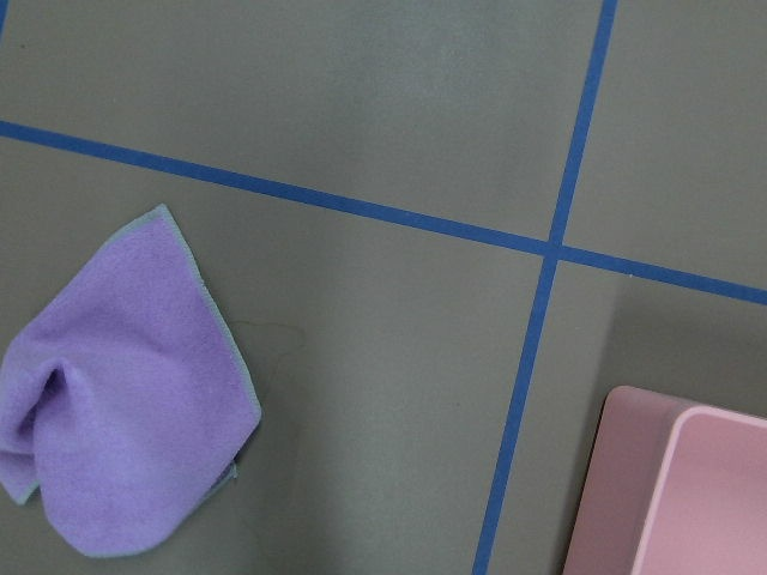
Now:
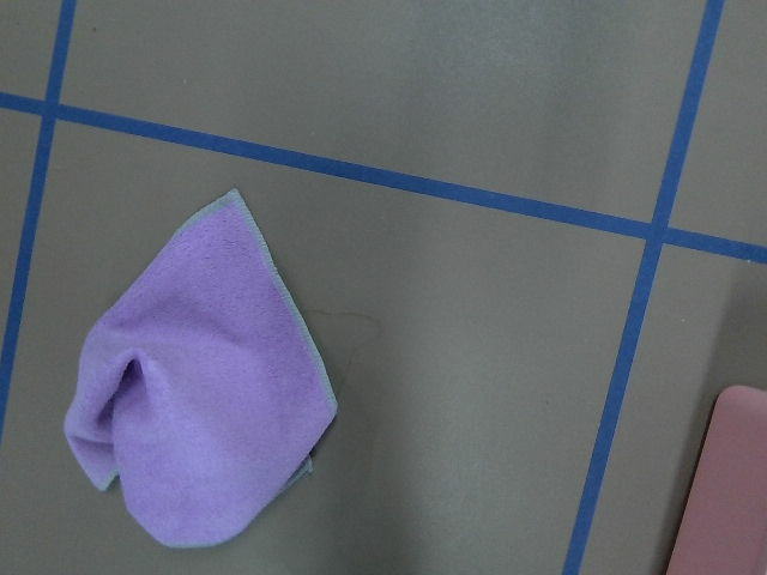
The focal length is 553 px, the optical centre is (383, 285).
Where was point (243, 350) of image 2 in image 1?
[170, 360]
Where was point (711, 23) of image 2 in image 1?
[596, 67]
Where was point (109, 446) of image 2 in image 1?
[30, 457]
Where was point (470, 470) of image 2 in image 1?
[388, 470]
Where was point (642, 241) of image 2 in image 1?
[540, 257]
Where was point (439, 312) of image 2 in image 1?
[359, 321]
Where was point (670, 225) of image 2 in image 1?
[564, 244]
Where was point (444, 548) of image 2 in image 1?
[363, 546]
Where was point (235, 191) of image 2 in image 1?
[163, 206]
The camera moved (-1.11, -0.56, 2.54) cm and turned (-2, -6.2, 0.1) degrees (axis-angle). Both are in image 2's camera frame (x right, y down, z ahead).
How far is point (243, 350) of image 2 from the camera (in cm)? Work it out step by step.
Match in image 1: (170, 360)
Lens distortion: small
With the camera's turn undone = (170, 360) rotated by (2, 6.2, -0.1) degrees = (237, 338)
Shift in y = 338 - 350 = -12 px
Pixels from centre = 338 - 285 = 53 px
Depth = (focal length · move down - pixels from centre · move ahead) / shift = (553 · (-0.56) - 53 · 2.54) / (-12) = (-309.68 - 134.62) / (-12) = -444.3 / (-12) = 37.0 cm
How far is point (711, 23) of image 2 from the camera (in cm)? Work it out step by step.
Match in image 1: (596, 67)
Lens distortion: small
With the camera's turn undone = (596, 67) rotated by (2, 6.2, -0.1) degrees = (671, 32)
Shift in x = 671 - 711 = -40 px
Pixels from centre = 671 - 383 = 288 px
Depth = (focal length · move right - pixels from centre · move ahead) / shift = (553 · (-1.11) - 288 · 2.54) / (-40) = (-613.83 - 731.52) / (-40) = -1345.35 / (-40) = 33.6 cm
